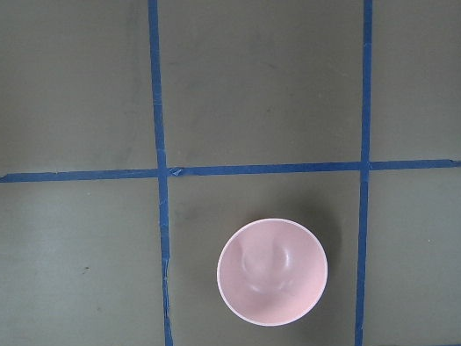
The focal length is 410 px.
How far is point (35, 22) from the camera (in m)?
0.43
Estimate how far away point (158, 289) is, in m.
0.49
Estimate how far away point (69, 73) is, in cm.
44.0
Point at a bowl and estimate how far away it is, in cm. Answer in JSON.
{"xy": [273, 261], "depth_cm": 48.6}
